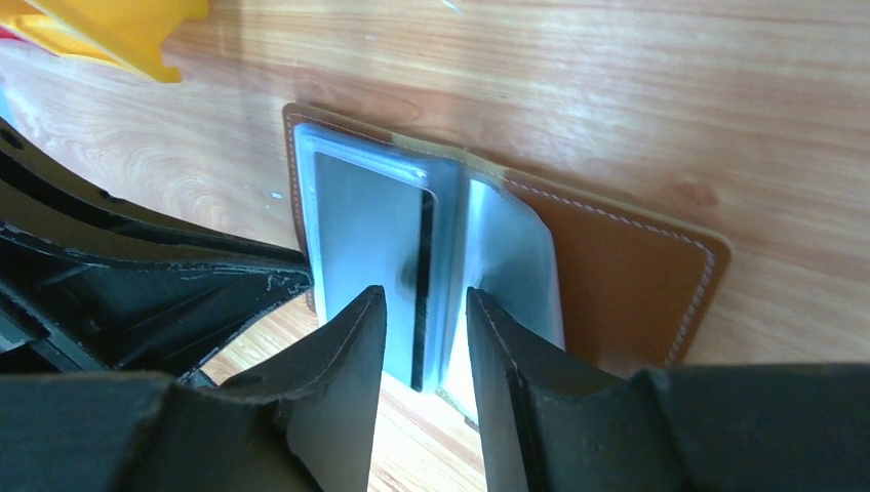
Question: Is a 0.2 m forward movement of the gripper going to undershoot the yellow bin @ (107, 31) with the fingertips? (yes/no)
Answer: no

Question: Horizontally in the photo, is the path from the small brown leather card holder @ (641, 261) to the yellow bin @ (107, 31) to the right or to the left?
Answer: left

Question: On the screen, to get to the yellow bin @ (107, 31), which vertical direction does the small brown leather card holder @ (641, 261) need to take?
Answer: up

